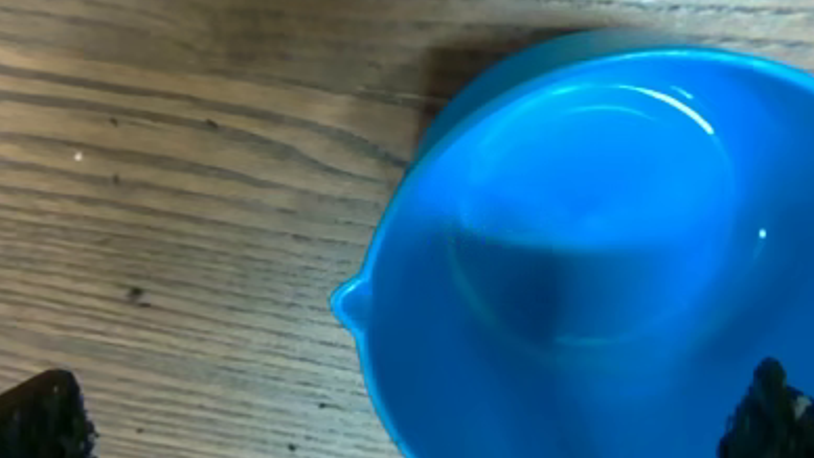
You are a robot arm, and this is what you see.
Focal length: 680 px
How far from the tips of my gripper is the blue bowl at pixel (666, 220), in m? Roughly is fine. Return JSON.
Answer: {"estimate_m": 0.07}
